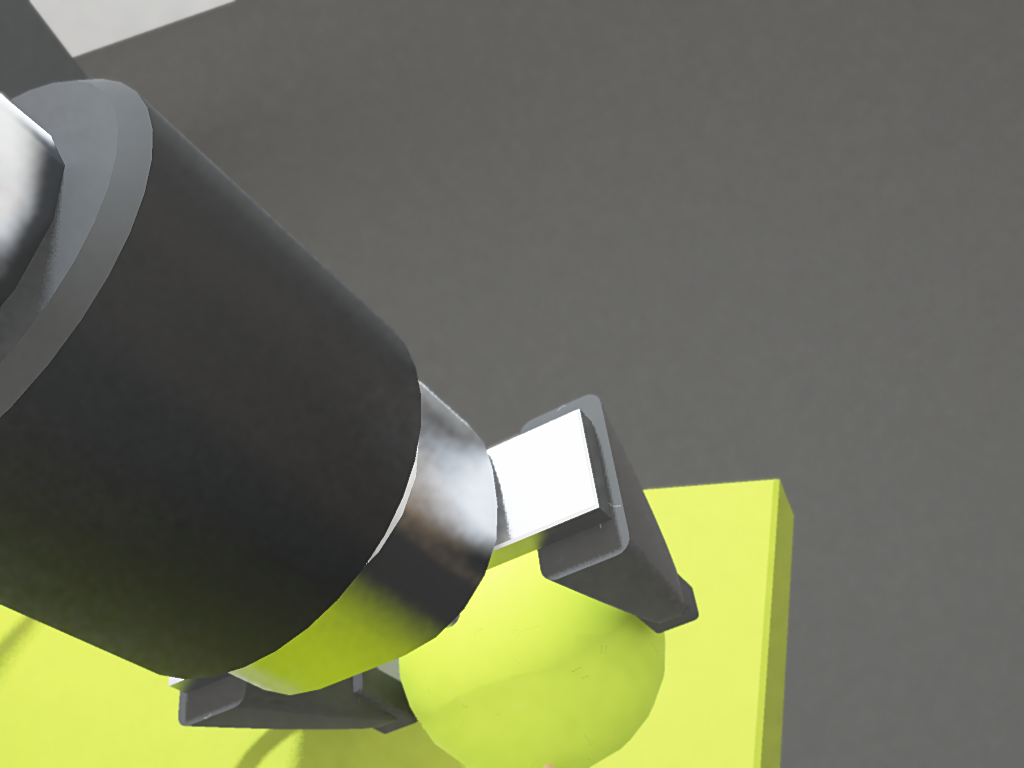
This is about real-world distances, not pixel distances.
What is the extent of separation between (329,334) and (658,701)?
0.29 m

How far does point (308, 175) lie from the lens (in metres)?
2.58

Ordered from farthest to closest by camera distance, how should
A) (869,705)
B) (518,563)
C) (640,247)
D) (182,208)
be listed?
1. (640,247)
2. (869,705)
3. (518,563)
4. (182,208)

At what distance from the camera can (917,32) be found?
202.3 cm

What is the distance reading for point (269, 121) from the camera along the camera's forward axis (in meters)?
2.86

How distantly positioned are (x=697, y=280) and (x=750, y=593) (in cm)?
141.3

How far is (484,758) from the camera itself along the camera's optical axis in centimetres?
25.0

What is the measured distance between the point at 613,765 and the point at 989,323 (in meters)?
1.28

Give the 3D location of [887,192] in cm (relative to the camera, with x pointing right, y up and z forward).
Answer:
(58.7, 29.9, 177.3)

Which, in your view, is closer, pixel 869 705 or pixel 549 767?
pixel 549 767

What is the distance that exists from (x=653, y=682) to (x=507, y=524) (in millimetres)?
73

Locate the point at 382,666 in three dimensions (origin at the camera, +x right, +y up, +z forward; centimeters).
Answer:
(-5.1, -11.0, 44.3)

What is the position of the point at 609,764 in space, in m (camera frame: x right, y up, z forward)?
(0.035, -0.138, 0.411)

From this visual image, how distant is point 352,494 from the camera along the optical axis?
6.56 inches

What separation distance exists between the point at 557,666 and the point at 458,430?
0.211 ft

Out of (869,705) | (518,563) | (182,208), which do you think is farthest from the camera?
(869,705)

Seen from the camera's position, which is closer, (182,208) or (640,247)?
(182,208)

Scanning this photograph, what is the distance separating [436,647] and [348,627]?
0.204 feet

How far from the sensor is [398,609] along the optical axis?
0.618 ft

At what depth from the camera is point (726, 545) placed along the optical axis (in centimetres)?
45.4

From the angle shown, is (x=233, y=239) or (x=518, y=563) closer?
(x=233, y=239)

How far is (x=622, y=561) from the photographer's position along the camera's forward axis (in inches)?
7.87

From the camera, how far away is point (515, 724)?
241mm
